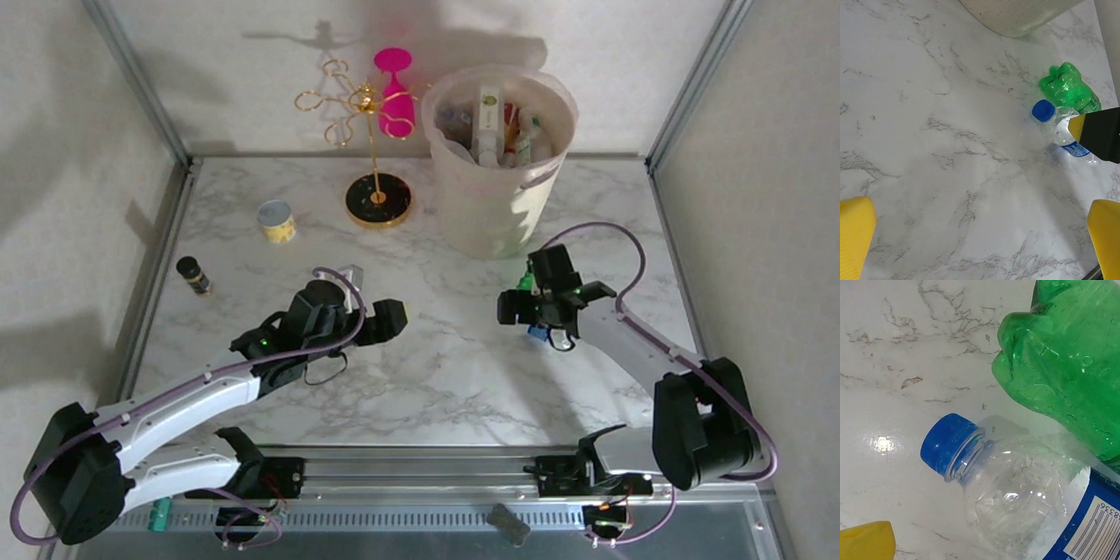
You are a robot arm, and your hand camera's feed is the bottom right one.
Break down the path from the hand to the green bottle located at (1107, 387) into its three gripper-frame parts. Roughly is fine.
Move 3cm right, 5cm up and 2cm forward.

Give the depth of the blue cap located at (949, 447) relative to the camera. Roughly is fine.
Roughly 12cm from the viewpoint.

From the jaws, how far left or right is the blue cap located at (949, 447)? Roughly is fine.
3cm left to line up with the blue cap located at (949, 447).

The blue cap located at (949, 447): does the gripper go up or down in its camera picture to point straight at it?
Go up.

